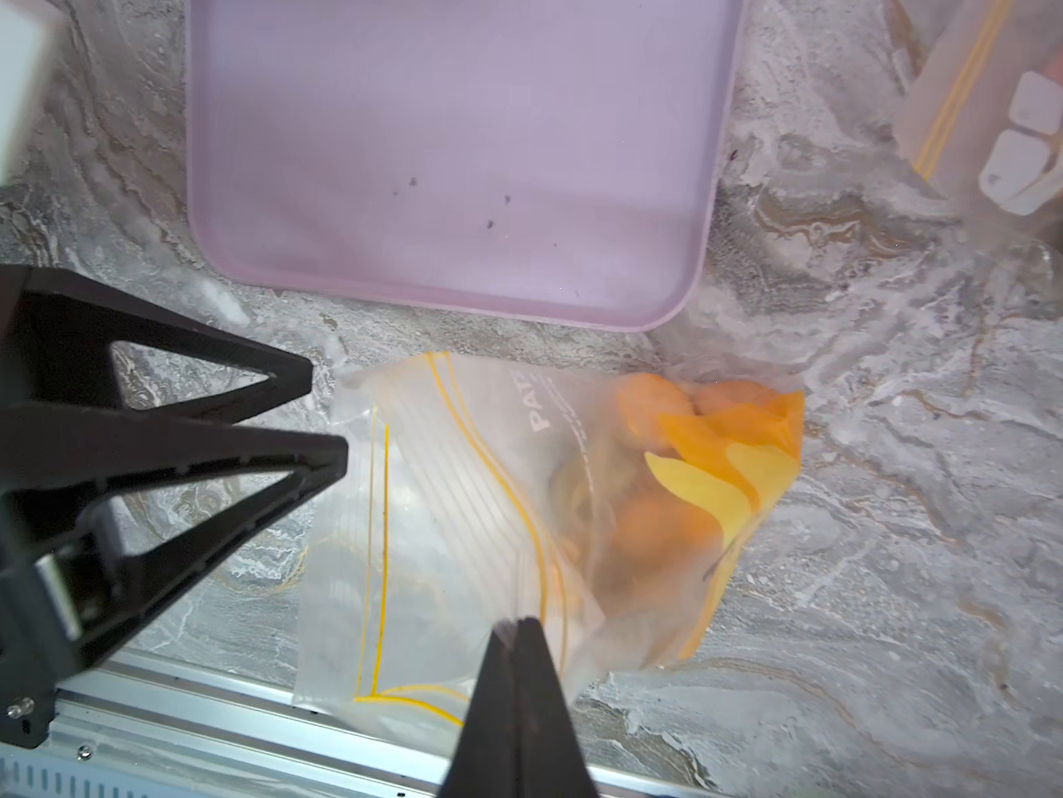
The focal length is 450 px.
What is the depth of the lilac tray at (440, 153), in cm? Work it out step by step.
True size: about 27.4 cm
Edge pixels: (188, 165), (714, 165)
Apparent size = 714 - 188 = 526 px
Depth = focal length * true size / apparent size = 450 * 27.4 / 526 = 23.4 cm
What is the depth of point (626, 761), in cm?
28.2
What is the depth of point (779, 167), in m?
0.224
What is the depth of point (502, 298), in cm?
24.1
